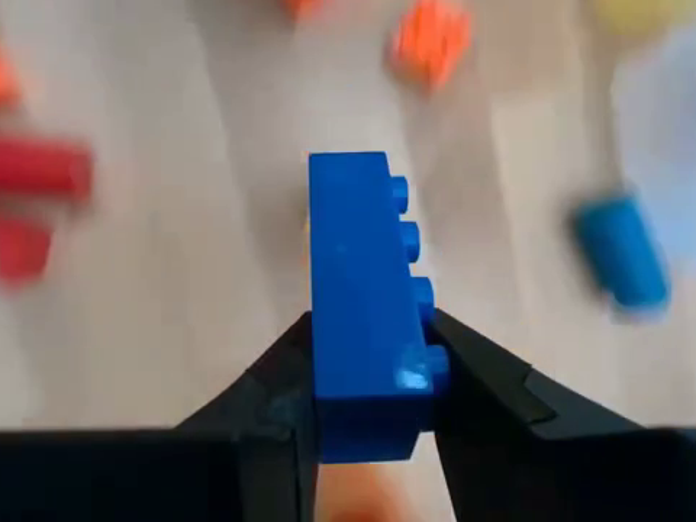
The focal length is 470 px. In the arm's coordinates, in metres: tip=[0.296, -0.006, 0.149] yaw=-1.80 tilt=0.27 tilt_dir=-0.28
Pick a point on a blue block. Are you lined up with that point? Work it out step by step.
Blue block: at (364, 296)
Going straight down, the gripper lands at: (368, 341)
Error right in the picture: about -0.003 m
Error up in the picture: about 0.014 m
Picture right, in the arm's axes = (cos(yaw), sin(yaw)) = (cos(-1.80), sin(-1.80)) = (-0.227, -0.974)
Picture up, in the arm's axes = (-sin(yaw), cos(yaw)) = (0.974, -0.227)
Move = error right * picture right + error up * picture up = -0.003 * (-0.227, -0.974) + 0.014 * (0.974, -0.227) = (0.014, 0.000) m
Goal = tip + move = (0.296, -0.006) + (0.014, 0.000) = (0.310, -0.006) m
Length of the move = sqrt(0.014^2 + 0.000^2) = 0.014 m
Lined up (within 0.02 m)? 0.014 < 0.02, so yes
